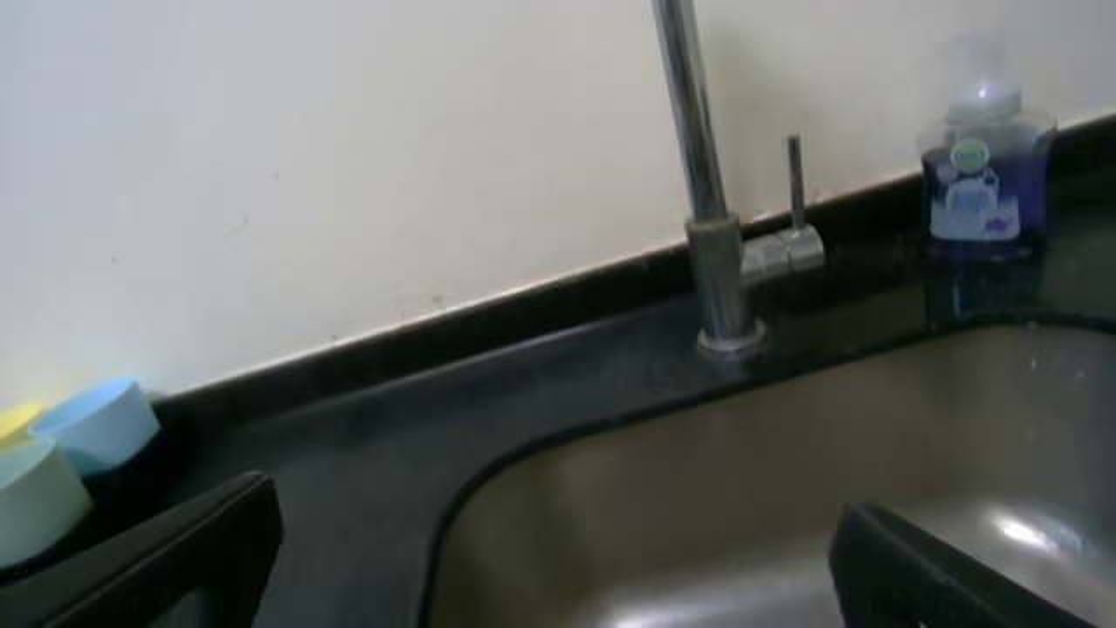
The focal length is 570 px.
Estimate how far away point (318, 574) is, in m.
0.334
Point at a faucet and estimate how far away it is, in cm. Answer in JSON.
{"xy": [734, 264], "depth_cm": 39.1}
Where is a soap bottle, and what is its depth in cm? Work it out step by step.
Position in the image: (982, 147)
Edges: (973, 259), (997, 39)
Apparent size = sqrt((997 - 973)^2 + (259 - 39)^2) = 221 px
Actual size ≈ 15.4 cm
Depth = focal length * actual size / apparent size = 570 * 15.4 / 221 = 39.7 cm
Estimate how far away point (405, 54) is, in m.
0.415
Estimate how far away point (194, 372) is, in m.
0.511
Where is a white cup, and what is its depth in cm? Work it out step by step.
Position in the image: (44, 498)
Edges: (46, 440), (46, 548)
Apparent size = 548 - 440 = 108 px
Actual size ≈ 7.5 cm
Depth = focal length * actual size / apparent size = 570 * 7.5 / 108 = 39.6 cm
